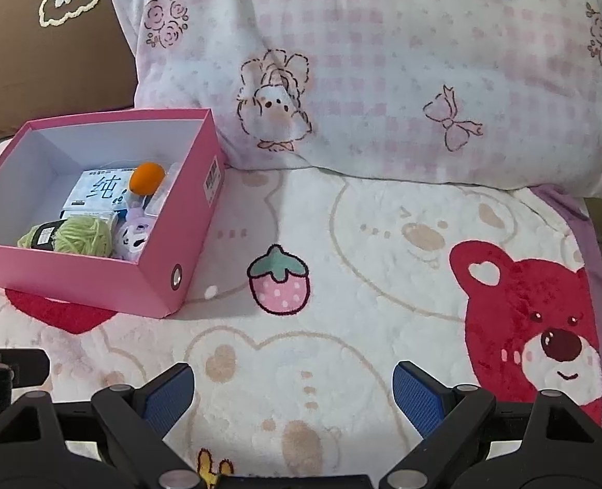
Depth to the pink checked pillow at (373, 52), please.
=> 0.398 meters
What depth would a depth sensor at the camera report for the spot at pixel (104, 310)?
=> 0.374 meters
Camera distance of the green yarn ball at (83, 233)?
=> 0.339 meters
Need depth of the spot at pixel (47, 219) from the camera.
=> 0.451 meters
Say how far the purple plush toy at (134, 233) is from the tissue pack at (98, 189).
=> 0.126 meters
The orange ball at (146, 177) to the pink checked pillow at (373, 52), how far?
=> 0.300 meters
